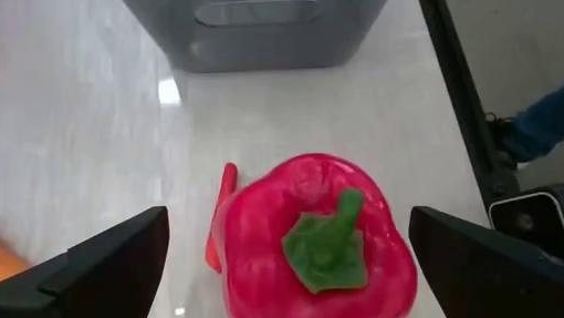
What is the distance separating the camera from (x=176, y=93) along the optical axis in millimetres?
214

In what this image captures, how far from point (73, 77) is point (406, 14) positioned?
0.21 metres

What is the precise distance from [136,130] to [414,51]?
0.569ft

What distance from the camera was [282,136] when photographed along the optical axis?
0.680 feet

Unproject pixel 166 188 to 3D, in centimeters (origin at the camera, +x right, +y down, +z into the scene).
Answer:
(-6.5, 1.7, 19.6)

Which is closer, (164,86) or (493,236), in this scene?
(493,236)

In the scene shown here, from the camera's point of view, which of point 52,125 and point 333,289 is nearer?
point 333,289

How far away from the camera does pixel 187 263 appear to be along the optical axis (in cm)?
18.6

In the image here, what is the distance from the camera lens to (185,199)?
0.640ft

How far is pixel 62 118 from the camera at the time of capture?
20.7cm

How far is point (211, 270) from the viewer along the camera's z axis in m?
0.18

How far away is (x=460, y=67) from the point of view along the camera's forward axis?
22.1 centimetres

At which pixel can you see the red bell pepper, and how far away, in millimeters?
(319, 254), 111 millimeters

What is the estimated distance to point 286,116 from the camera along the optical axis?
0.21 m

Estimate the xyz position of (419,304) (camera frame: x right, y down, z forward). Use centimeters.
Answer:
(6.9, 7.3, 18.3)

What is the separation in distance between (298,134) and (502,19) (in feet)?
3.54

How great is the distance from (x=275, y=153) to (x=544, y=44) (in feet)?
3.65

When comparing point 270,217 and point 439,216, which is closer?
point 439,216
